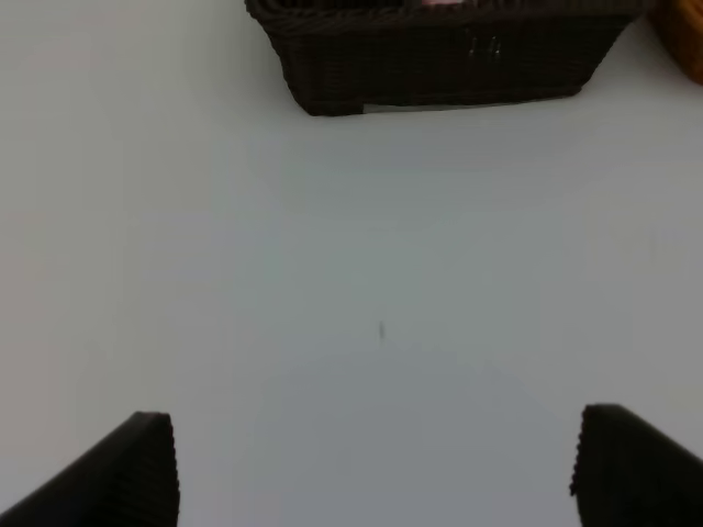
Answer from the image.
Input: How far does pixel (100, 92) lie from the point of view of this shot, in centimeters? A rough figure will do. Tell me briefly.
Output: The distance between the lens and pixel (100, 92) is 53cm.
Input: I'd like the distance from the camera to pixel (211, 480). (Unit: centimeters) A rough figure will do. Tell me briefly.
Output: Pixel (211, 480) sits 36cm from the camera.
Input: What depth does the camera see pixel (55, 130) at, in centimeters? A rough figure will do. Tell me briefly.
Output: From the lens, pixel (55, 130) is about 51cm away.
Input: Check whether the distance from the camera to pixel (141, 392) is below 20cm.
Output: No
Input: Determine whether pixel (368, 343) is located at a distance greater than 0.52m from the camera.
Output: No
